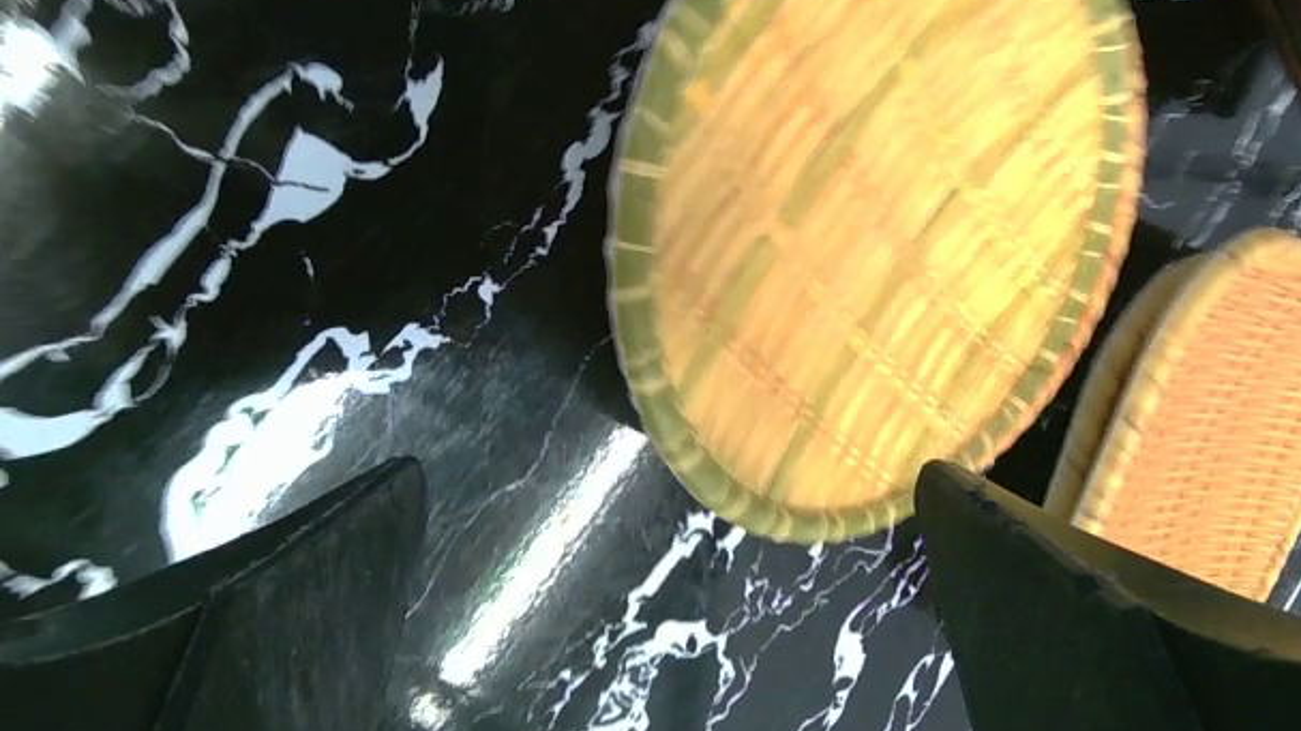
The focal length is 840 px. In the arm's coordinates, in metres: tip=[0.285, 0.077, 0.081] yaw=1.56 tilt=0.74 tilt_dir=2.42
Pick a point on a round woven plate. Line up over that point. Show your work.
Round woven plate: at (873, 181)
Where the gripper would land: (532, 363)
Gap right in the picture: about 0.086 m
Gap up in the picture: about 0.043 m
Picture right, in the arm's axes = (cos(yaw), sin(yaw)) = (cos(1.56), sin(1.56)) = (0.011, 1.000)
Picture up, in the arm's axes = (-sin(yaw), cos(yaw)) = (-1.000, 0.011)
Move = gap right * picture right + gap up * picture up = 0.086 * (0.011, 1.000) + 0.043 * (-1.000, 0.011) = (-0.042, 0.086) m
Goal = tip + move = (0.285, 0.077) + (-0.042, 0.086) = (0.243, 0.163) m
Length of the move = sqrt((-0.042)^2 + 0.086^2) = 0.096 m
Lined up to begin with (within 0.02 m)? 0.096 >= 0.02, so no
